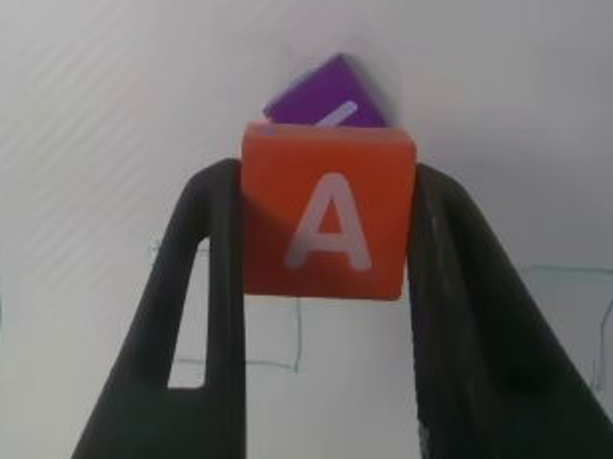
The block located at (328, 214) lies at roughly 4.6 inches from the camera.
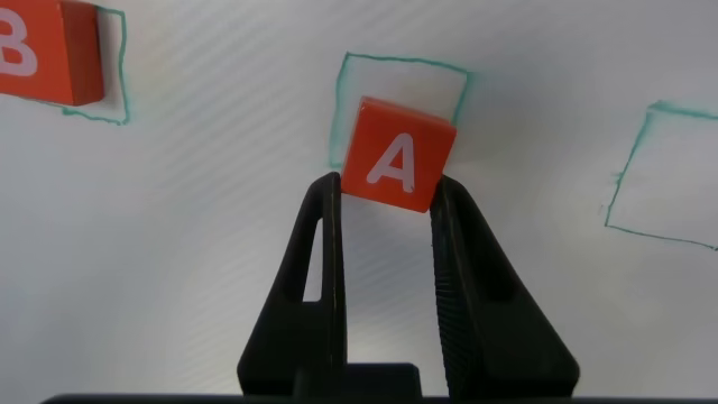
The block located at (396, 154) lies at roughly 4.4 inches from the camera.
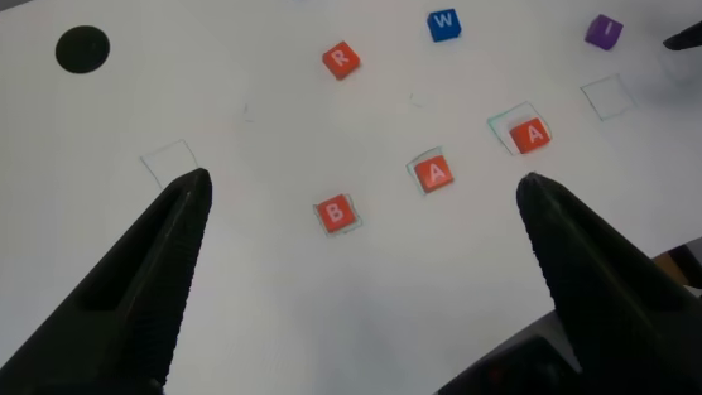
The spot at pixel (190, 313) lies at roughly 15.4 inches from the camera.
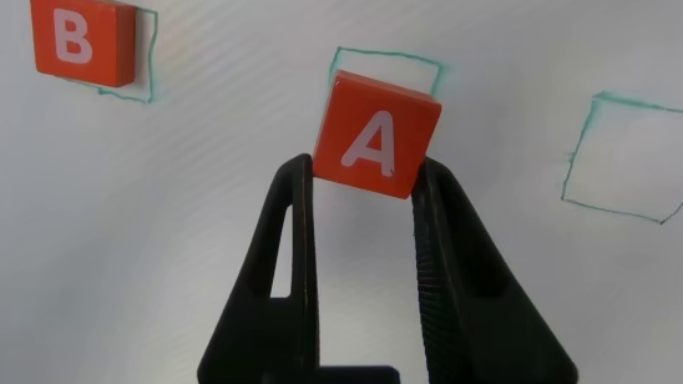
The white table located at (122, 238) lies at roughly 7.5 inches from the camera.
